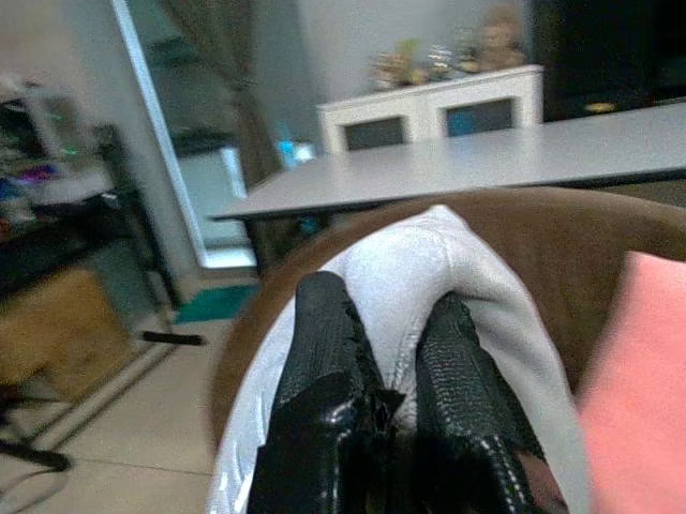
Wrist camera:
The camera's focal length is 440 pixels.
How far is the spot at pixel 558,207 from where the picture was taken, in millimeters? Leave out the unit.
720
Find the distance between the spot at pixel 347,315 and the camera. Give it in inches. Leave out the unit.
2.8
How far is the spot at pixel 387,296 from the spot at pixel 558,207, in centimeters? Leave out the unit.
74.1
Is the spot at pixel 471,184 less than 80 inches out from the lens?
yes
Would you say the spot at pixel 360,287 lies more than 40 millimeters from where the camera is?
yes
